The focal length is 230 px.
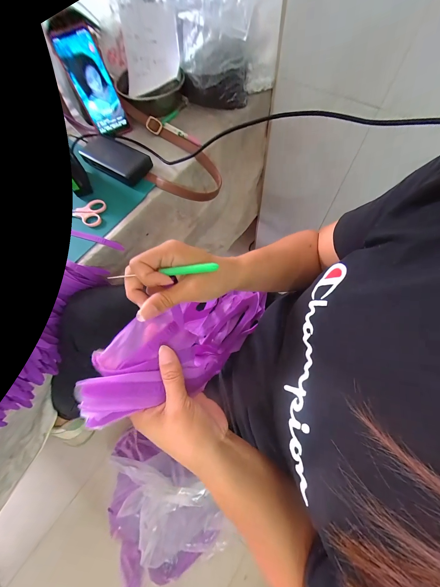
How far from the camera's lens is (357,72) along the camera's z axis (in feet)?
0.80

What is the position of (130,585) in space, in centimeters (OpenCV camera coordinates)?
(-31.1, 101.9, 77.3)

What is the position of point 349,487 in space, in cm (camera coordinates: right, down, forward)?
(9.5, 14.3, 16.1)

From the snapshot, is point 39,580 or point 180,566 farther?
point 39,580

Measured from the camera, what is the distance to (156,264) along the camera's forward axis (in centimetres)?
23.0

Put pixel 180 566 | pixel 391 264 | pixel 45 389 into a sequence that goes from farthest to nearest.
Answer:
pixel 180 566 → pixel 45 389 → pixel 391 264

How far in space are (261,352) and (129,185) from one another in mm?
413

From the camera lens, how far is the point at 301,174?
60.1 centimetres

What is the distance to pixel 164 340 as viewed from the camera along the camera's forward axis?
0.773 ft

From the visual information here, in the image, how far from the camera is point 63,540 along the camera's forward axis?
1.00 m

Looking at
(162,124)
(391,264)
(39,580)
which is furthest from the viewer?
(39,580)

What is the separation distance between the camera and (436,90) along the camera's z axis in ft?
0.98

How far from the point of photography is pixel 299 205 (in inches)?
35.30

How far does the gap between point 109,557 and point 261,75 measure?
1.91 meters

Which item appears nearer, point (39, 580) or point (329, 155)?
point (329, 155)

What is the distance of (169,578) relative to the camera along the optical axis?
713mm

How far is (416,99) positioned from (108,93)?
0.55 metres

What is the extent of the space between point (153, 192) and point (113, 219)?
9.5 centimetres

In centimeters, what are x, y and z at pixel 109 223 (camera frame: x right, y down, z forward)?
(-21.0, -13.1, 43.5)

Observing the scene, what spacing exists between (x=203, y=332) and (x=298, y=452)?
0.23 meters

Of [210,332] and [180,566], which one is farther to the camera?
[180,566]

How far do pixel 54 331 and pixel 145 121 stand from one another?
0.49m

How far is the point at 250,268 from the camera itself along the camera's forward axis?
11.07 inches
